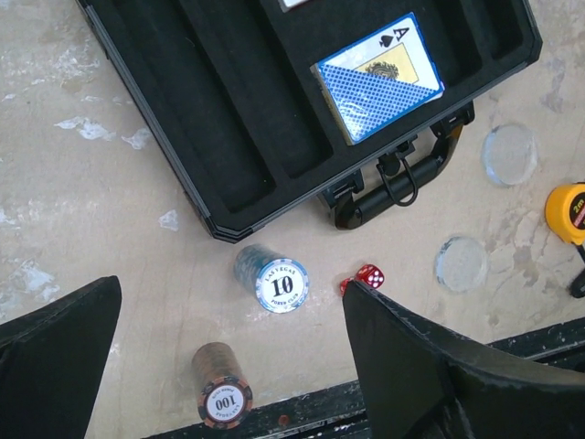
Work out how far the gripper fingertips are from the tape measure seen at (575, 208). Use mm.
437mm

